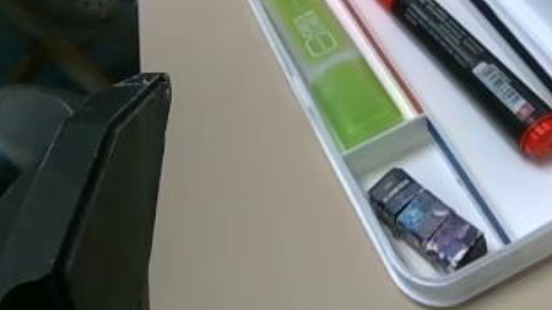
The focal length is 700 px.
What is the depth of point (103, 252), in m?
0.089
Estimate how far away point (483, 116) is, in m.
0.272
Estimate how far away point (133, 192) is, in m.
0.103
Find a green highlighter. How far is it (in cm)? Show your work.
Position in the image: (356, 107)
Edges: (300, 68), (351, 39)
Apparent span = √((351 - 300)² + (68 - 39)²) = 59 px
True span ≈ 2.6 cm
Depth = focal length × true span / apparent span = 700 × 2.6 / 59 = 30.8 cm
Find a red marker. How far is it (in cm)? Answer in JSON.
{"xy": [526, 119], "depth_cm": 24.8}
